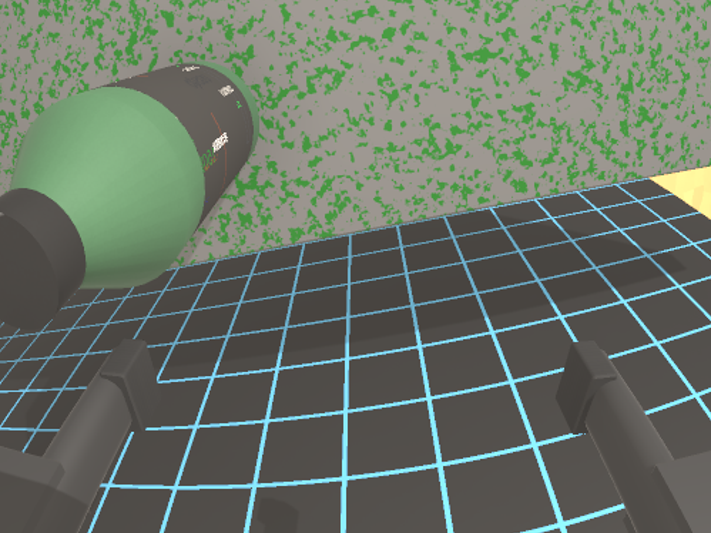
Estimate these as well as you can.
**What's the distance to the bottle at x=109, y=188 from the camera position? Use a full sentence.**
The camera sees the bottle at x=109, y=188 at a depth of 10.3 cm.

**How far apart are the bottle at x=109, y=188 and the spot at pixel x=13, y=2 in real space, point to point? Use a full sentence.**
A string stretched from the bottle at x=109, y=188 to the spot at pixel x=13, y=2 would measure 18.7 cm.

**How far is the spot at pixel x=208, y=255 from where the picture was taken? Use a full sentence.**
The spot at pixel x=208, y=255 has a depth from the camera of 25.0 cm.

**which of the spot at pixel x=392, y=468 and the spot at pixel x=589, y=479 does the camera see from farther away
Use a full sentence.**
When the spot at pixel x=392, y=468 and the spot at pixel x=589, y=479 are compared by camera distance, the farther is the spot at pixel x=392, y=468.

